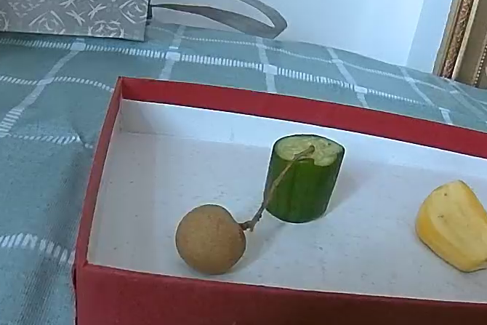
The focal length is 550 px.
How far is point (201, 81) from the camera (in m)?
0.443
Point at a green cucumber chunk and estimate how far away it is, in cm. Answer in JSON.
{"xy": [303, 193], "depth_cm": 25.7}
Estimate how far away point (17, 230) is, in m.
0.226
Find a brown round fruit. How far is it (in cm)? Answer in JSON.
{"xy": [210, 239], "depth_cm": 21.0}
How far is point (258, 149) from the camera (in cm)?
33.3
